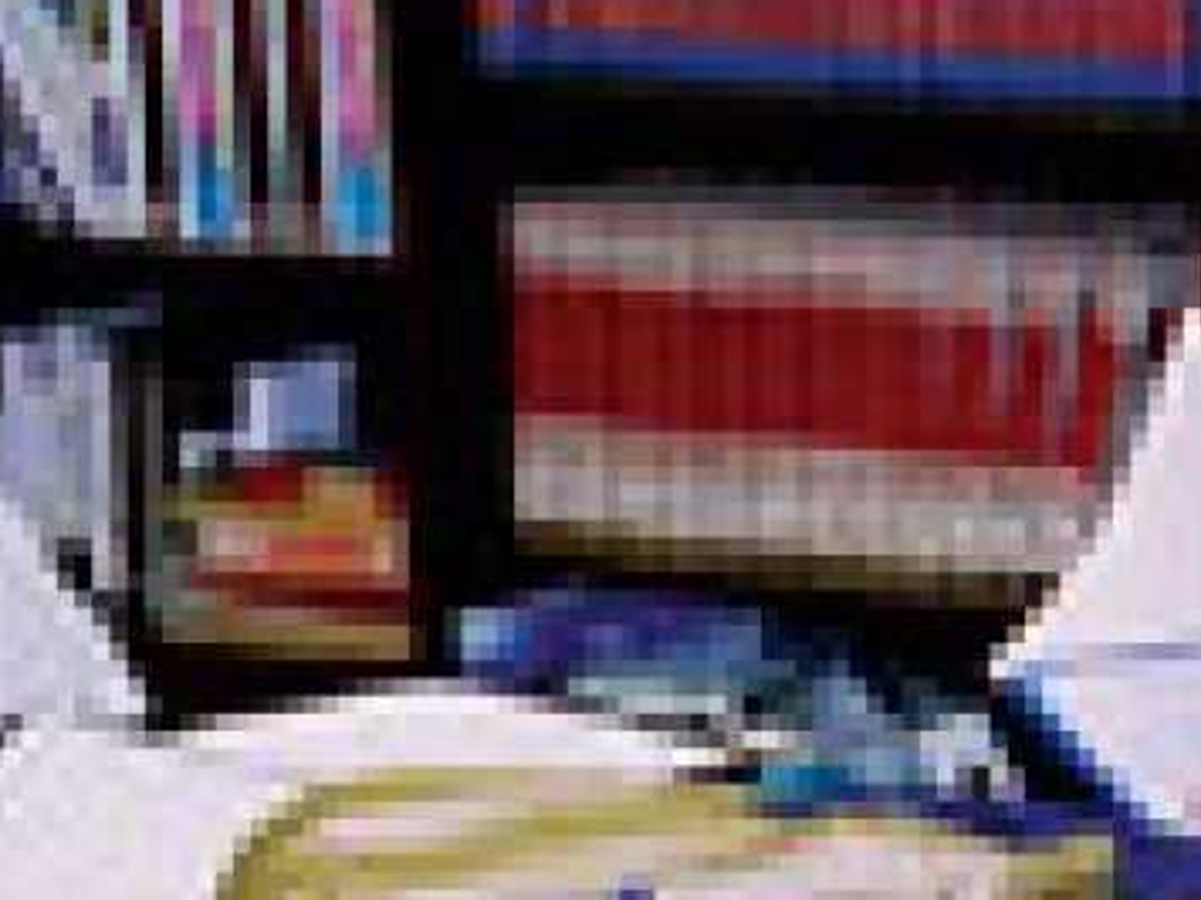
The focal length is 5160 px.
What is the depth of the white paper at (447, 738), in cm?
232.6
